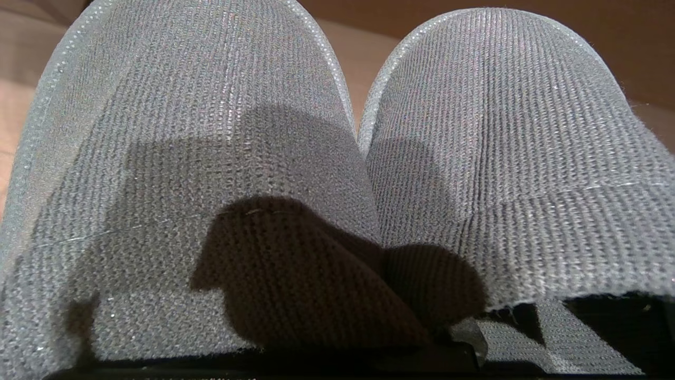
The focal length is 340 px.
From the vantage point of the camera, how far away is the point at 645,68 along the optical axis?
2.034 feet

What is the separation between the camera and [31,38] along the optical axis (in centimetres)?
56.7
